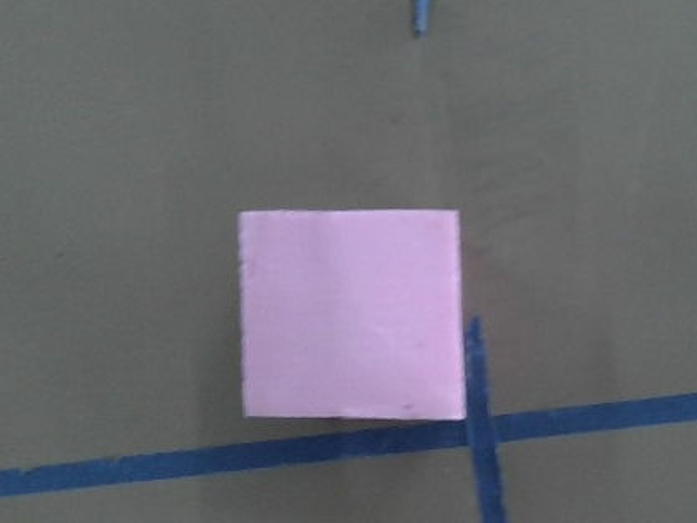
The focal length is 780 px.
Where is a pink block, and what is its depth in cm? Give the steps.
Position in the image: (353, 293)
Edge pixels: (243, 314), (460, 314)
Apparent span = 460 - 243 = 217 px
Actual span ≈ 6.2 cm
Distance from the camera = focal length × actual span / apparent span = 780 × 6.2 / 217 = 22.3 cm
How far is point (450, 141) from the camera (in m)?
0.278
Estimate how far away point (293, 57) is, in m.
0.280
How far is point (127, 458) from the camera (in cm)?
27.9
